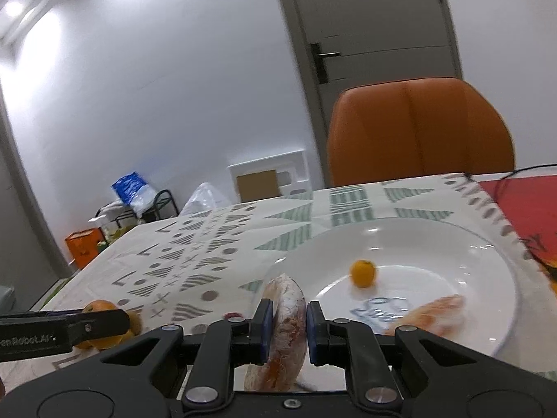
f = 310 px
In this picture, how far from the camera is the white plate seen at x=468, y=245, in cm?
Approximately 24.3 centimetres.
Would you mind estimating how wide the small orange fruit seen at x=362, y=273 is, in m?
Around 0.024 metres across.
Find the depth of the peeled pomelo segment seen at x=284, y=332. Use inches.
Its depth is about 4.4 inches.
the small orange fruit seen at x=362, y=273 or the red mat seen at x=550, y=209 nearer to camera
The small orange fruit, I think.
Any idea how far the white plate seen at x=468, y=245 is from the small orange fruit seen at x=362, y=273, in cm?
Best guess: 10.1 centimetres.
